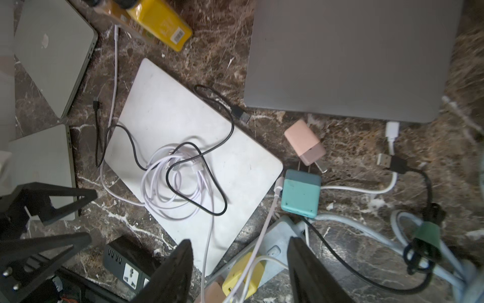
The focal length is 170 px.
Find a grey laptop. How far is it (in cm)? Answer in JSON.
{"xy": [353, 52], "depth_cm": 19.5}
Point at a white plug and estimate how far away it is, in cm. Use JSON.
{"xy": [392, 129], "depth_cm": 18.6}
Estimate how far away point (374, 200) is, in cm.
20.4
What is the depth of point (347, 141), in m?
0.212
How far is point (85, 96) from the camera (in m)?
0.386
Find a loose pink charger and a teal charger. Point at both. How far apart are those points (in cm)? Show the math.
Loose pink charger: at (304, 141), depth ≈ 19.1 cm
Teal charger: at (301, 193), depth ≈ 20.1 cm
Difference in the image plane ≈ 5.7 cm
Depth difference = 20.1 - 19.1 = 1.0 cm
Total distance = sqrt(difference in the image plane^2 + depth difference^2) = sqrt(5.7^2 + 1.0^2) = 5.8 cm
